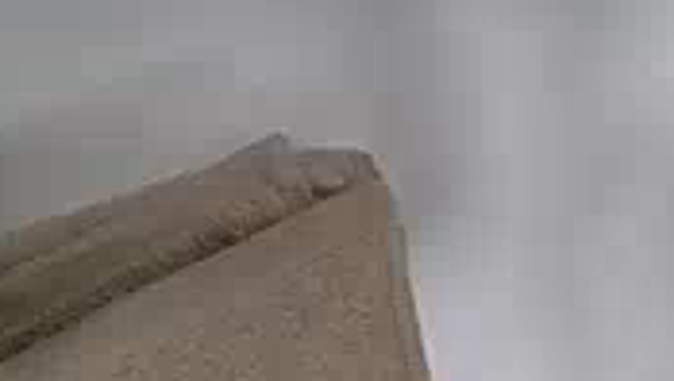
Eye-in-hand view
The surface at 155,217 to the surface at 548,305, how far?
231 millimeters

Depth of the surface at 329,167 from the viewer?
299 millimeters

Is the surface at 155,217 nearer to the point the photo was taken from than the surface at 556,375? Reply YES or NO.
YES

Is the camera more than 190 millimeters away from the surface at 548,305? Reply YES or NO.
YES

how far away is the surface at 610,159 from the camera in this shot
464 millimeters

